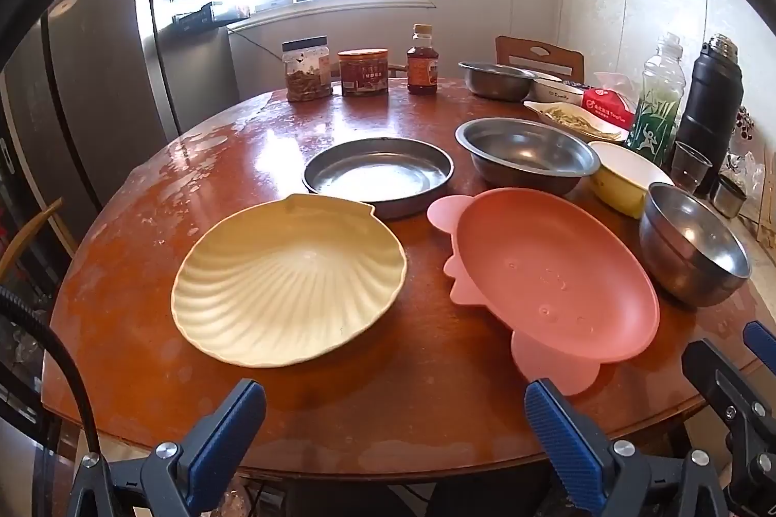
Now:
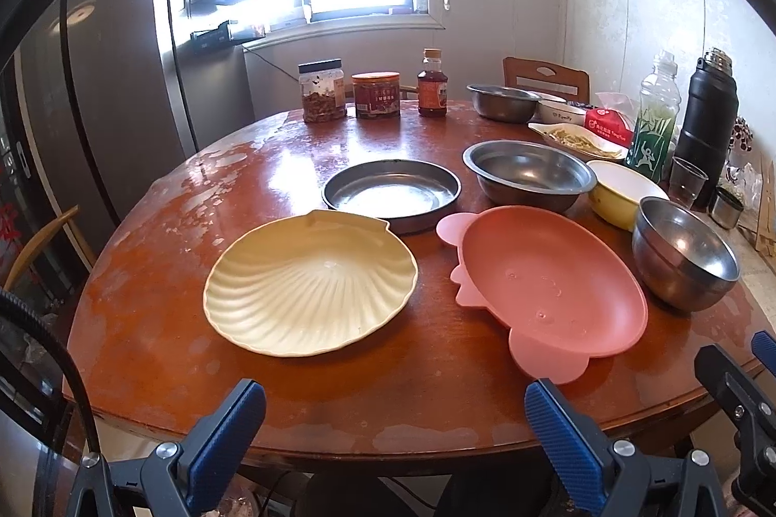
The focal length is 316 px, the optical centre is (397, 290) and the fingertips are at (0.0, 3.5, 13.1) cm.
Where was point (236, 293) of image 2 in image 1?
[207, 291]
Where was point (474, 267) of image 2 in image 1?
[470, 256]
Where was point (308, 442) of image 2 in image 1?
[287, 460]
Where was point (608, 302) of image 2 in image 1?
[617, 297]
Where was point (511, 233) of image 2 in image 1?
[510, 218]
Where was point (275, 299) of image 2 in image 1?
[250, 296]
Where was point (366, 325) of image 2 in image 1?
[350, 326]
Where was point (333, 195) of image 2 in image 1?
[314, 177]
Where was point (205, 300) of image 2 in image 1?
[173, 300]
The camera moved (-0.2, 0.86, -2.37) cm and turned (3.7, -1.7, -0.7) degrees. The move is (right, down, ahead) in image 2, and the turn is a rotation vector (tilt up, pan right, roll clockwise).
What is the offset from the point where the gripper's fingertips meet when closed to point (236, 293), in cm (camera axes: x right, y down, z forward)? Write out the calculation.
In image 1: (207, 291)
Lens distortion: too large to triangulate
Depth ≈ 20.9 cm
Right of the camera ≈ -11.8 cm
Down from the camera ≈ 0.2 cm
Offset = (right, down, depth) - fingertips = (-11.8, 0.2, 20.9) - (0.0, 3.5, 13.1) = (-11.8, -3.3, 7.8) cm
Between the fingers? no
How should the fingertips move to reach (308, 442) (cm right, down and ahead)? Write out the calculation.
In image 1: (287, 460)
Lens distortion: too large to triangulate
Depth ≈ 14.9 cm
Right of the camera ≈ -4.7 cm
Down from the camera ≈ 8.0 cm
Offset = (right, down, depth) - fingertips = (-4.7, 8.0, 14.9) - (0.0, 3.5, 13.1) = (-4.7, 4.5, 1.8) cm
Between the fingers? no
